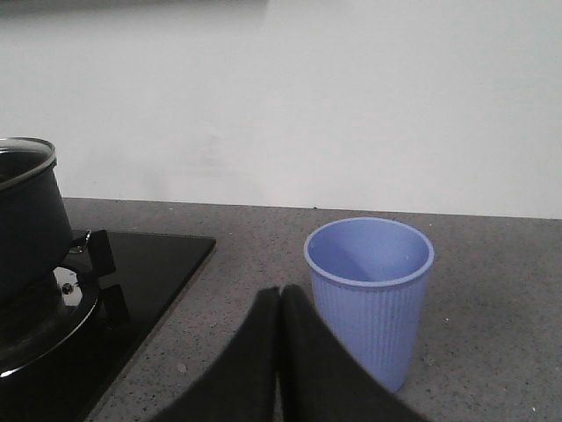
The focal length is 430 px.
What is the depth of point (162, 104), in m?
0.570
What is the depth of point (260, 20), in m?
0.501
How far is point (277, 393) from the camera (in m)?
0.267
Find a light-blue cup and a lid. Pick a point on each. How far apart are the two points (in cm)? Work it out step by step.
Light-blue cup: pixel (370, 264), depth ~ 32.0 cm
Lid: pixel (24, 156), depth ~ 39.8 cm
Difference across the image ~ 31.5 cm
Depth difference = 39.8 - 32.0 = 7.8 cm
Distance = sqrt(difference across the image**2 + depth difference**2) = sqrt(31.5**2 + 7.8**2) = 32.5 cm
